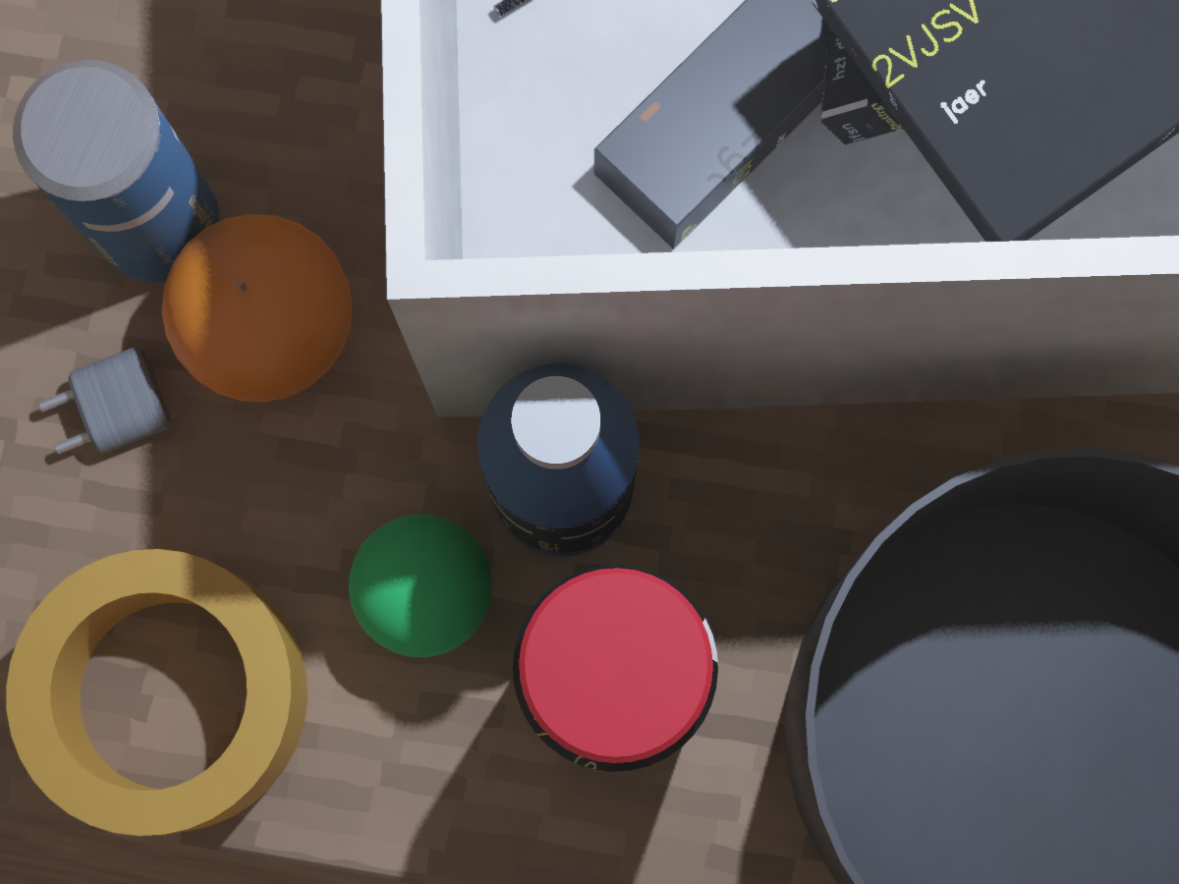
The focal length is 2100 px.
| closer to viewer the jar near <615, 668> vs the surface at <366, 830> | the jar near <615, 668> |
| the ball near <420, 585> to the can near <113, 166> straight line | 195 millimeters |
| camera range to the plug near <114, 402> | 858 millimeters |
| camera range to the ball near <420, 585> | 808 millimeters |
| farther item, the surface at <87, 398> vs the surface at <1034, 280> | the surface at <87, 398> |
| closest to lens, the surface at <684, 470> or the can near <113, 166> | the can near <113, 166> |
